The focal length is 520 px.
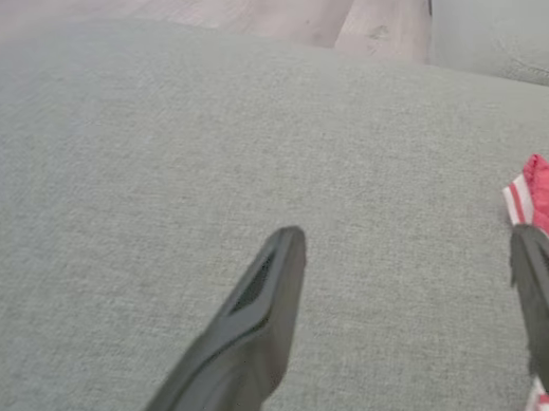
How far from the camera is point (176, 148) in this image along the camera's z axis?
0.314 m

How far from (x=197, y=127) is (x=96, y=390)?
0.569 ft

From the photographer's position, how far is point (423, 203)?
273 millimetres

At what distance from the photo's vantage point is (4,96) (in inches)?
14.66

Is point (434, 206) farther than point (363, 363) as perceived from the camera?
Yes

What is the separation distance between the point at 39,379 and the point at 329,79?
276 mm

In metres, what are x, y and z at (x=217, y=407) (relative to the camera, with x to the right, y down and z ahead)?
(-0.007, 0.026, 0.070)

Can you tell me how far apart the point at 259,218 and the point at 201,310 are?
5.9cm

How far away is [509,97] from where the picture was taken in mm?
386

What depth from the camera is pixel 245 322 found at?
82 millimetres

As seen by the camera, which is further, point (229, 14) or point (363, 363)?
point (229, 14)

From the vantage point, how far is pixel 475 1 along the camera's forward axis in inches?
32.11

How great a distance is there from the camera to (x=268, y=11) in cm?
162.3

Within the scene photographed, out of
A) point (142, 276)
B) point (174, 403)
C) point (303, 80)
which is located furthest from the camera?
point (303, 80)

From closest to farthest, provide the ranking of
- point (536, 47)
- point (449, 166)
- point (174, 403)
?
1. point (174, 403)
2. point (449, 166)
3. point (536, 47)

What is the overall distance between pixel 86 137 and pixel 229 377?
276 millimetres

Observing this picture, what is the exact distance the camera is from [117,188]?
28.7cm

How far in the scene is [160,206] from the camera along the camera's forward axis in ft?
0.901

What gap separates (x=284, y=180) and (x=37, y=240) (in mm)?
116

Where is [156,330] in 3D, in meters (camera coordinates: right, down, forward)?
(-0.045, 0.049, 0.221)

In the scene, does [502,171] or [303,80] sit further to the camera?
[303,80]

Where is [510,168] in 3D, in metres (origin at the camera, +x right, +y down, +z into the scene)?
(0.145, -0.023, 0.300)

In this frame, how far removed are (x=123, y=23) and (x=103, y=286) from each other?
32.2 centimetres
